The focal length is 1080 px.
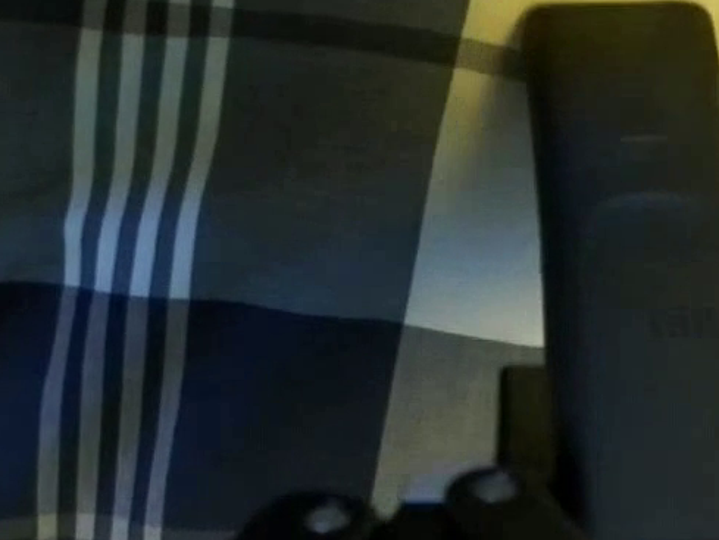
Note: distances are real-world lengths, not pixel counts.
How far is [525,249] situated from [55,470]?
0.152 m

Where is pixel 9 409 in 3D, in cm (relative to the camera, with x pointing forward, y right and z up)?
(32.5, -9.9, -4.1)

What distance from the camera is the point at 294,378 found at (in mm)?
319

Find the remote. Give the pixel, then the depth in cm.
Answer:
(672,262), 18.2 cm

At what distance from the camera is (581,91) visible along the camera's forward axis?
0.767 feet

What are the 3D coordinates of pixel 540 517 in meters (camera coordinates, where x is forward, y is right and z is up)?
(0.115, 0.020, -0.027)

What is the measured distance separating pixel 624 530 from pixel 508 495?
28 millimetres

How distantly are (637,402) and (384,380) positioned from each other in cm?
16.7

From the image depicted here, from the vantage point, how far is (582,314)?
17.5cm

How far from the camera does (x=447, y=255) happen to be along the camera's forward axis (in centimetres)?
30.8

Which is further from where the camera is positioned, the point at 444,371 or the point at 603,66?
the point at 444,371

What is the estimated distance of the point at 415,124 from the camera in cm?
29.7

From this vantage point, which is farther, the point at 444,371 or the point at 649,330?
the point at 444,371

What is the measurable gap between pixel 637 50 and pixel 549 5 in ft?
0.134

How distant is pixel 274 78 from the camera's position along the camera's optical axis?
0.965 feet

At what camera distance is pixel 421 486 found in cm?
32.8

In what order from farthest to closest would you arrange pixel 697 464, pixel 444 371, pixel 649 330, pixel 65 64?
pixel 444 371, pixel 65 64, pixel 649 330, pixel 697 464

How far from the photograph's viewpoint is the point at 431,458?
0.326 metres
